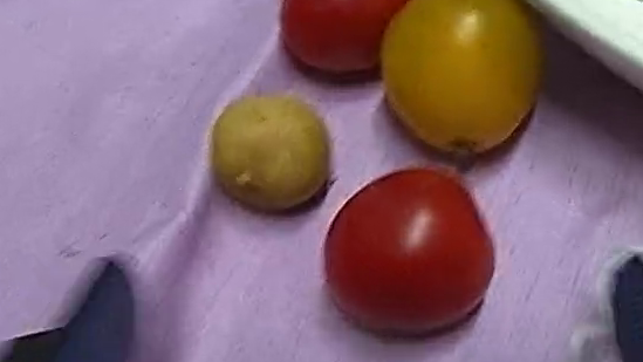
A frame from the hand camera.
At a 0.011 metres opening, is the small tan fruit at (269,150) narrow enough for the gripper fingers? Return a boolean.
False

In this wrist photo, which way must the yellow tomato at (459,63) be shifted sideways to sit at the horizontal centre?
Left

Considering only the image's vertical axis, to reach the yellow tomato at (459,63), which way does the small tan fruit at (269,150) need to move?
Up

Reply with right or left: which side of the yellow tomato at (459,63) is the small tan fruit at (269,150) on in the image?
Left

